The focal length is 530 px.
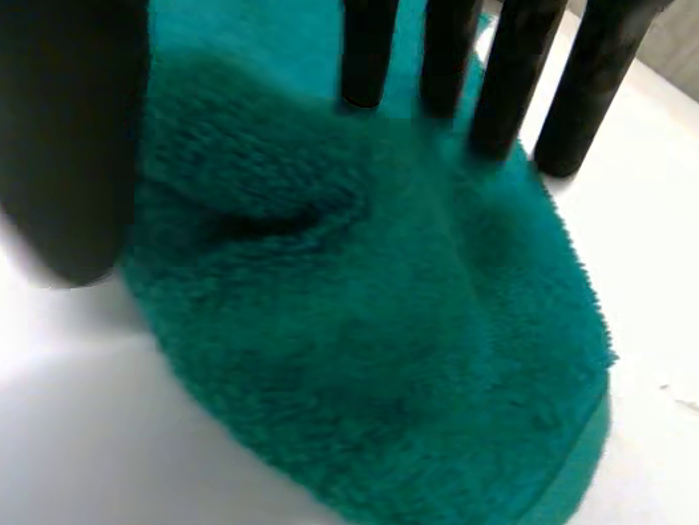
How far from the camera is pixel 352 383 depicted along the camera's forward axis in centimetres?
12.5

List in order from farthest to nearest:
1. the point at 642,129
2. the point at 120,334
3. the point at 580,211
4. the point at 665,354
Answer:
the point at 642,129 → the point at 580,211 → the point at 665,354 → the point at 120,334

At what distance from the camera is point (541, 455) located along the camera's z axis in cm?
12.9

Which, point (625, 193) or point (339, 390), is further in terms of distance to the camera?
point (625, 193)

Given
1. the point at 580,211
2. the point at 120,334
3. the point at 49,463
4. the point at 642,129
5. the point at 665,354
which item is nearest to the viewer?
the point at 49,463

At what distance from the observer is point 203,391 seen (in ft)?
0.376

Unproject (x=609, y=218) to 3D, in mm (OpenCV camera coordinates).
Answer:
(127, -21, 251)

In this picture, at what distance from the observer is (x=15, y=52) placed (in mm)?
62

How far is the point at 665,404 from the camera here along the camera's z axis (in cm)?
17.1

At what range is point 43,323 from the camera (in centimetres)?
10.9

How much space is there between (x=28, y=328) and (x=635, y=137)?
382mm

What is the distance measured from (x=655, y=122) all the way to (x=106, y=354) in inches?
17.75

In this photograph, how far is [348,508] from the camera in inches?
4.34

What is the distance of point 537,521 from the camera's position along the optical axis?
123 mm

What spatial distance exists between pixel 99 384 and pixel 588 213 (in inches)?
8.69

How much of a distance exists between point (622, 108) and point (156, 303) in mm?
405

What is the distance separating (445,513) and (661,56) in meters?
0.666

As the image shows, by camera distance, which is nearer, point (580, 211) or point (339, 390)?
point (339, 390)

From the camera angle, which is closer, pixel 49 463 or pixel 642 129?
pixel 49 463

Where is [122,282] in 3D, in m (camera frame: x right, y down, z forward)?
(-0.053, 0.005, 0.125)

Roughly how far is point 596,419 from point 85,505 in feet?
0.429

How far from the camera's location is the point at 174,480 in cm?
10.0

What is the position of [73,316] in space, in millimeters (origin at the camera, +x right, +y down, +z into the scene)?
(-58, 12, 112)
